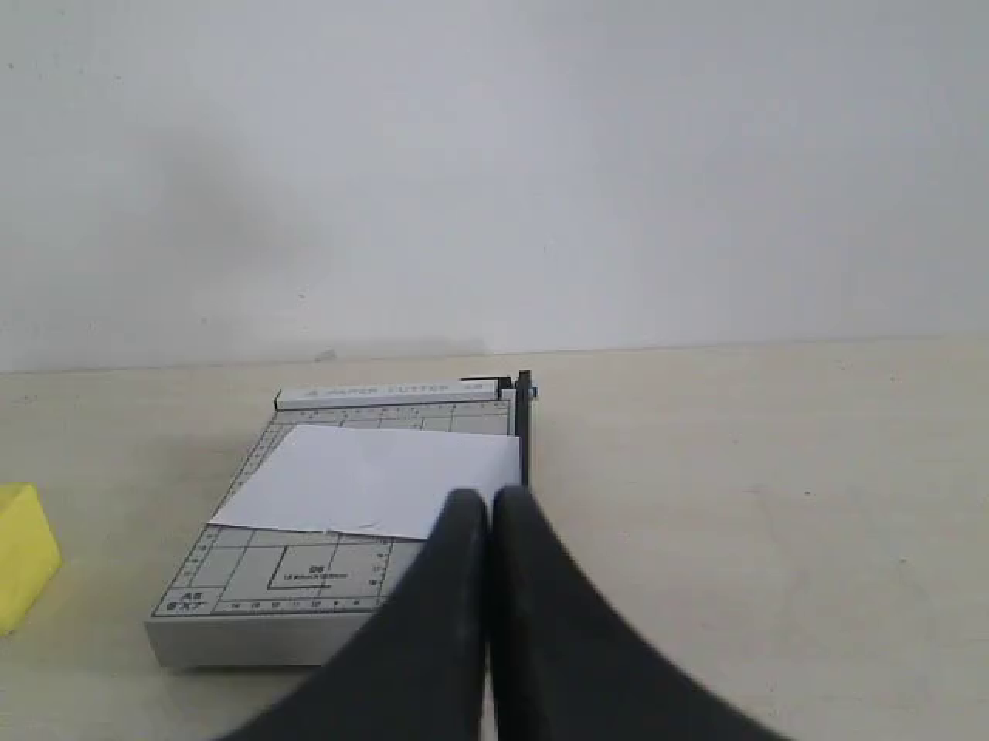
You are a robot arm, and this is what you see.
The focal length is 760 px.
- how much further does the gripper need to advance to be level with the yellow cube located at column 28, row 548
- Looks like 11.1 inches.
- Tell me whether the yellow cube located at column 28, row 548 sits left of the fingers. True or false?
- True
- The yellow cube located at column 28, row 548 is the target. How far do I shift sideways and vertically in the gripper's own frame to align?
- Move 10.6 inches to the left and 8.0 inches down.
